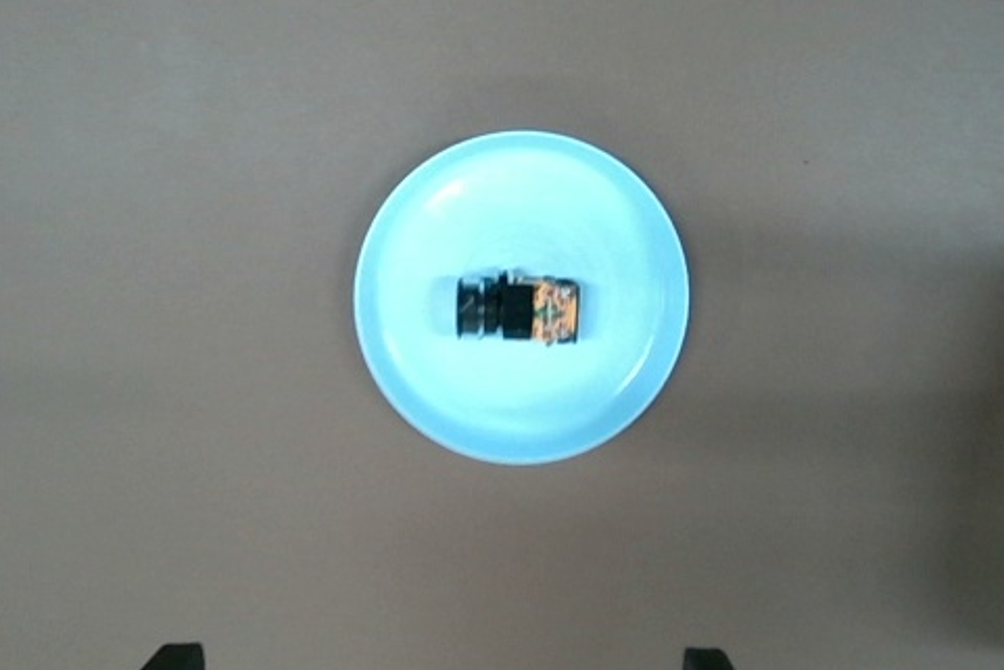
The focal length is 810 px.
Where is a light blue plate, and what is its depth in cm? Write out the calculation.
Pixel: (522, 201)
Edge pixels: (355, 297), (687, 297)
Span in pixels = 687 - 355 = 332 px
Real span ≈ 18.5 cm
Depth = focal length × real span / span in pixels = 810 × 18.5 / 332 = 45.1 cm
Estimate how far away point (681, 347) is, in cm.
46.3
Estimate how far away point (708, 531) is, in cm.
50.0
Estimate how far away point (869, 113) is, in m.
0.44
